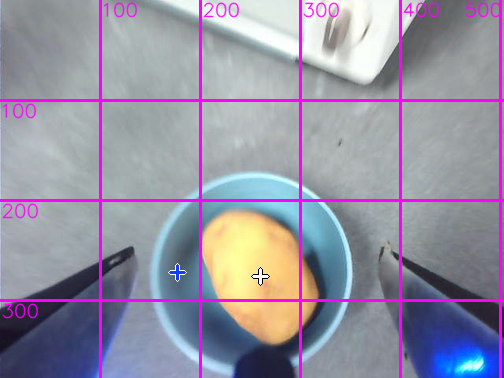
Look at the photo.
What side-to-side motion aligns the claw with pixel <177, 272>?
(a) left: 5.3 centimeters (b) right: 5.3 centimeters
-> (a)
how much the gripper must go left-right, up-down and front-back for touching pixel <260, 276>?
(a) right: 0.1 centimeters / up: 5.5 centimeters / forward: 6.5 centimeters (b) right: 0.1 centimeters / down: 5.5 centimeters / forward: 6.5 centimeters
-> (b)
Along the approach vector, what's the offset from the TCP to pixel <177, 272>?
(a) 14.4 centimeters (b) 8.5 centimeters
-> (b)
